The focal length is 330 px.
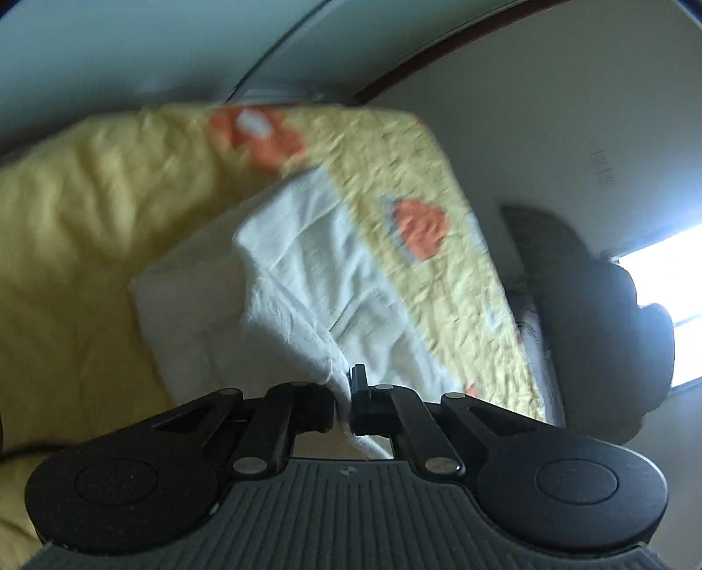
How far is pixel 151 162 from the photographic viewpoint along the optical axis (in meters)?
0.157

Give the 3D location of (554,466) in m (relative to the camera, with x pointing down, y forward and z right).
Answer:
(0.037, 0.056, 0.047)

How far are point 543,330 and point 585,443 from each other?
66.94 inches

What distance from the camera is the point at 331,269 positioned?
226mm

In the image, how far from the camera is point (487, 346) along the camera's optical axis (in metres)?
0.559

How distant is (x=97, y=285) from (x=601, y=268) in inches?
67.14

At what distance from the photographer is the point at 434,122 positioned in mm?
1289

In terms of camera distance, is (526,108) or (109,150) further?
(526,108)

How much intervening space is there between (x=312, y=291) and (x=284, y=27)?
0.740 meters

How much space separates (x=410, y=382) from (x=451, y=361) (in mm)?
149

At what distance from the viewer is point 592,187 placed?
1090 mm

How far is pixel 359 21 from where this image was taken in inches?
27.11

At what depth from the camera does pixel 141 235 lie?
14.6 centimetres

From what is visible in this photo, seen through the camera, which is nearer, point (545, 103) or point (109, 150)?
point (109, 150)

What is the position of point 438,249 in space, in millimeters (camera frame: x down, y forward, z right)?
(-73, 467, 134)

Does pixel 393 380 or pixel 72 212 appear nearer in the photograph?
pixel 72 212

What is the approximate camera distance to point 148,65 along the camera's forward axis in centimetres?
43.9

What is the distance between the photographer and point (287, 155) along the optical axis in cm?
24.9

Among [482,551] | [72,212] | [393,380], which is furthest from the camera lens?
[393,380]

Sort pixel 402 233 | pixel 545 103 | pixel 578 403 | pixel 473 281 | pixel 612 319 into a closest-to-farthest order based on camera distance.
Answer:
pixel 402 233 → pixel 473 281 → pixel 545 103 → pixel 612 319 → pixel 578 403

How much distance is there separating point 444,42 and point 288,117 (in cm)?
130.3

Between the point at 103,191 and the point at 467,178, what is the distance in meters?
1.466

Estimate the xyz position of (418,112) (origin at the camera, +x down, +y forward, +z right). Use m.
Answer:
(-0.845, 1.296, 0.327)
